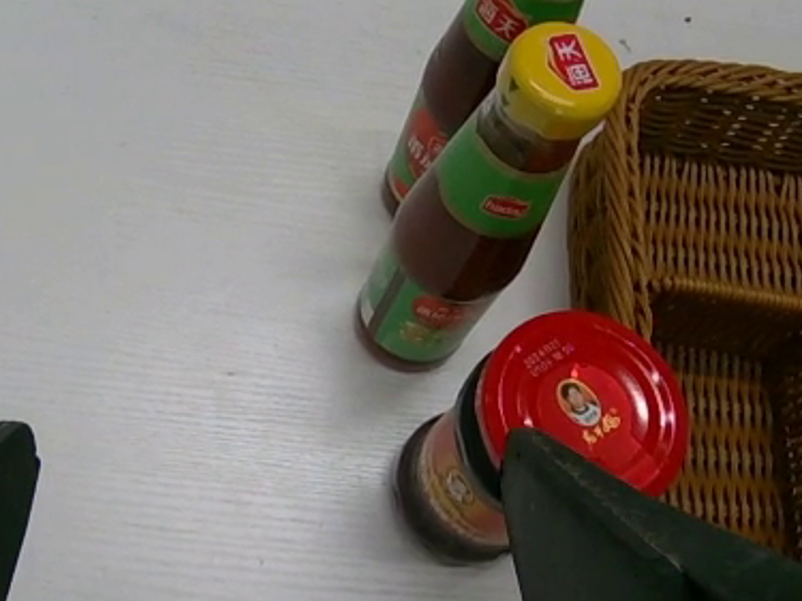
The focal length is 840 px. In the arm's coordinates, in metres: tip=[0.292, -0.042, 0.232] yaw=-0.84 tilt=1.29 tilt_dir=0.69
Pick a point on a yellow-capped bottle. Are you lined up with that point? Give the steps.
Yellow-capped bottle: pixel (469, 223)
Spot straight below the gripper: (205, 594)
Gap right in the picture ≈ 0.077 m
Gap up in the picture ≈ 0.107 m
Picture right, in the arm's axes = (cos(yaw), sin(yaw)) = (cos(-0.84), sin(-0.84)) = (0.667, -0.745)
Picture up, in the arm's axes = (-sin(yaw), cos(yaw)) = (0.745, 0.667)
Move = gap right · picture right + gap up · picture up = 0.077 · (0.667, -0.745) + 0.107 · (0.745, 0.667) = (0.131, 0.014) m
Target = tip + move = (0.292, -0.042) + (0.131, 0.014) = (0.423, -0.028) m
Length of the move = √(0.131² + 0.014²) = 0.132 m
Lined up (within 0.02 m)? 0.132 ≥ 0.02, so no
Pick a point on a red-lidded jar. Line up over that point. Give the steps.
Red-lidded jar: pixel (574, 375)
Spot straight below the gripper: (205, 594)
Gap right in the picture ≈ 0.104 m
Gap up in the picture ≈ 0.052 m
Picture right, in the arm's axes = (cos(yaw), sin(yaw)) = (cos(-0.84), sin(-0.84)) = (0.667, -0.745)
Picture up, in the arm's axes = (-sin(yaw), cos(yaw)) = (0.745, 0.667)
Move = gap right · picture right + gap up · picture up = 0.104 · (0.667, -0.745) + 0.052 · (0.745, 0.667) = (0.108, -0.043) m
Target = tip + move = (0.292, -0.042) + (0.108, -0.043) = (0.400, -0.085) m
Length of the move = √(0.108² + (-0.043)²) = 0.116 m
Lined up to begin with (within 0.02 m)? 0.116 ≥ 0.02, so no
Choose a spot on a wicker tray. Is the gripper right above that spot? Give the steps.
Wicker tray: pixel (741, 193)
Spot straight below the gripper: (205, 594)
Gap right in the picture ≈ 0.274 m
Gap up in the picture ≈ 0.211 m
Picture right, in the arm's axes = (cos(yaw), sin(yaw)) = (cos(-0.84), sin(-0.84)) = (0.667, -0.745)
Picture up, in the arm's axes = (-sin(yaw), cos(yaw)) = (0.745, 0.667)
Move = gap right · picture right + gap up · picture up = 0.274 · (0.667, -0.745) + 0.211 · (0.745, 0.667) = (0.340, -0.063) m
Target = tip + move = (0.292, -0.042) + (0.340, -0.063) = (0.632, -0.105) m
Length of the move = √(0.340² + (-0.063)²) = 0.346 m
Lined up (within 0.02 m)? 0.346 ≥ 0.02, so no
